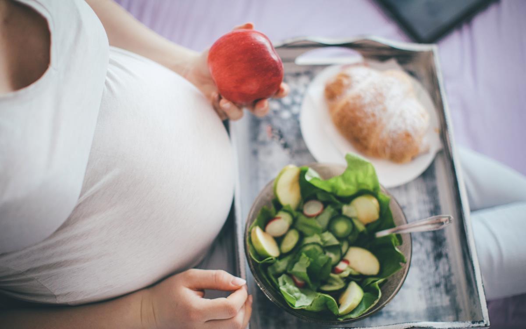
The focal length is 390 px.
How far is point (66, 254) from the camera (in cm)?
34.7
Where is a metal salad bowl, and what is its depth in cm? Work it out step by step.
Pixel: (329, 316)
Endpoints: (245, 236), (406, 273)
Size in the image = sqrt((406 - 245)**2 + (273 - 236)**2) = 165 px
Physical size ~ 16.9 cm
Depth = focal length * physical size / size in the image = 390 * 16.9 / 165 = 39.9 cm
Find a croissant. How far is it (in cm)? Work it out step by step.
Pixel: (378, 111)
Endpoints: (334, 76), (424, 150)
Size in the image = sqrt((424 - 334)**2 + (150 - 76)**2) = 117 px
Physical size ~ 15.6 cm
Depth = focal length * physical size / size in the image = 390 * 15.6 / 117 = 52.0 cm
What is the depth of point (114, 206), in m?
0.345
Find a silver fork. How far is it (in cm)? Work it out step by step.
Pixel: (419, 226)
Endpoints: (374, 234), (452, 219)
Size in the image = sqrt((452 - 374)**2 + (234 - 219)**2) = 79 px
Physical size ~ 7.8 cm
Depth = focal length * physical size / size in the image = 390 * 7.8 / 79 = 38.5 cm
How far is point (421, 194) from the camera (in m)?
0.513
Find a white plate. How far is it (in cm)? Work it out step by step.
Pixel: (341, 146)
Endpoints: (302, 110), (433, 155)
Size in the image = sqrt((433 - 302)**2 + (155 - 110)**2) = 139 px
Physical size ~ 19.2 cm
Depth = focal length * physical size / size in the image = 390 * 19.2 / 139 = 53.9 cm
